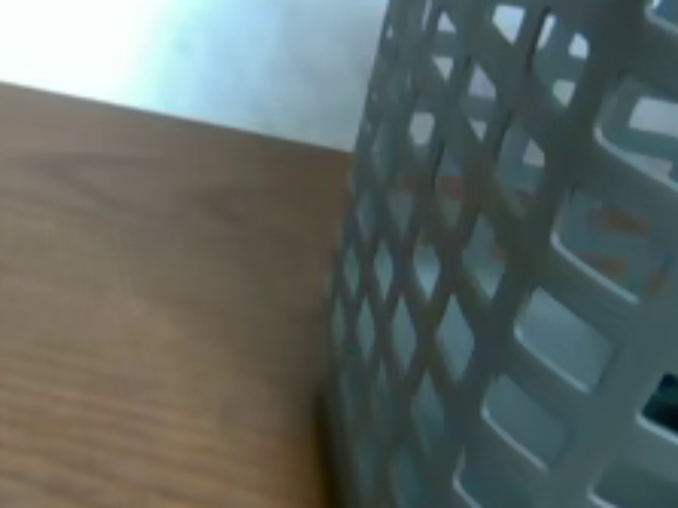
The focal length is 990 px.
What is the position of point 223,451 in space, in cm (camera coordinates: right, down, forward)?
(-4.4, 7.4, 36.8)

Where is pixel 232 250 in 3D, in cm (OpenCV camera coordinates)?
(-5.5, -0.1, 49.9)

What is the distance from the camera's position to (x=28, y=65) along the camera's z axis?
23.15 inches

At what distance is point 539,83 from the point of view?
21.7 cm

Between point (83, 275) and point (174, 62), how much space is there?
205 mm

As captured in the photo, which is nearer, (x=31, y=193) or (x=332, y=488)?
(x=332, y=488)

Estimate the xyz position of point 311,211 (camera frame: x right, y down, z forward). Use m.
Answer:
(-0.018, -0.023, 0.562)

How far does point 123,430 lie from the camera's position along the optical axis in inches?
14.13

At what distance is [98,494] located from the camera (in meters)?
0.327

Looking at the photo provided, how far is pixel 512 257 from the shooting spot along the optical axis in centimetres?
21.5

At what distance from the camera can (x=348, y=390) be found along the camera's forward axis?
34.7 cm

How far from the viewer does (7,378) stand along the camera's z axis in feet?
1.183

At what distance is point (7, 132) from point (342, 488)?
300 mm

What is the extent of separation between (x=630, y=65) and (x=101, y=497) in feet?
0.732

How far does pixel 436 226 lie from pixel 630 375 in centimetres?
8.5

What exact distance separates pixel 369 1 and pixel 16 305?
0.297 metres

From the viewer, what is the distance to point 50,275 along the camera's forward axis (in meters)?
0.430

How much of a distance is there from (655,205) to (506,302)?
42 mm

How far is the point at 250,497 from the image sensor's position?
0.351 meters
